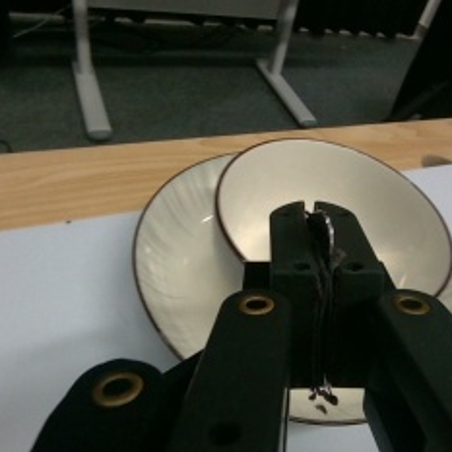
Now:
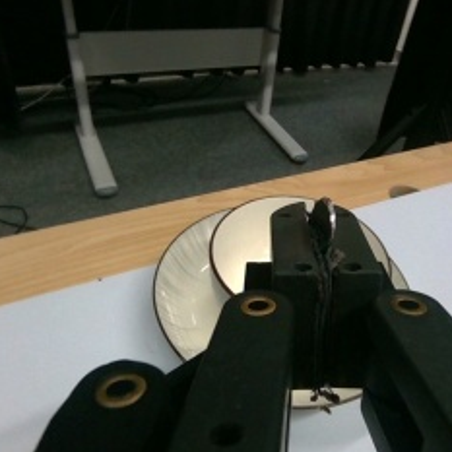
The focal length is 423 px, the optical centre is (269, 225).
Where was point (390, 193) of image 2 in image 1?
[423, 161]
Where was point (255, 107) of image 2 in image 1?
[265, 65]
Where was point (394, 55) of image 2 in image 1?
[416, 29]
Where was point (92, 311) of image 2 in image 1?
[52, 261]
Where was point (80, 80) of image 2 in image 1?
[81, 12]
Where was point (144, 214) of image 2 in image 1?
[134, 151]
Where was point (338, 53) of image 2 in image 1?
[358, 20]
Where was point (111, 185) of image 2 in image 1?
[105, 129]
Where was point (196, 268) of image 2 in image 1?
[194, 221]
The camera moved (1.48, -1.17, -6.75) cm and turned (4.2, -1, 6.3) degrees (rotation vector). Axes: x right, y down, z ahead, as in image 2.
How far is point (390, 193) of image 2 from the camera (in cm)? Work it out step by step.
In image 1: (423, 161)
Lens distortion: small
Without the rotation = (423, 161) rotated by (-4.2, 1, -6.3) degrees = (424, 175)
Parallax in x = 424 - 390 = 34 px
Pixels from centre = 424 - 269 = 155 px
Depth = (focal length * move right - pixels from centre * move ahead) / parallax = (423 * 1.48 - 155 * (-6.75)) / 34 = (626.04 - (-1046.25)) / 34 = 1672.29 / 34 = 49.2 cm
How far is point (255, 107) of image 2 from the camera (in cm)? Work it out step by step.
In image 1: (265, 65)
Lens distortion: small
Without the rotation = (265, 65) rotated by (-4.2, 1, -6.3) degrees = (257, 100)
Parallax in y = 100 - 107 = -7 px, too small to triangulate
Depth: about 193.4 cm
